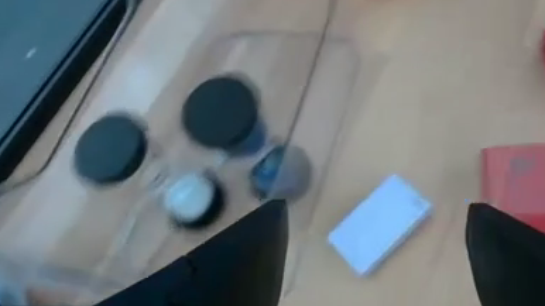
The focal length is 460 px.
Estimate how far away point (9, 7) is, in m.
2.11
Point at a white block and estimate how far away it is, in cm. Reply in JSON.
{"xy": [379, 222], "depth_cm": 29.1}
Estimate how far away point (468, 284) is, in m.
0.28
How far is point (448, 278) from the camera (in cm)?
28.0
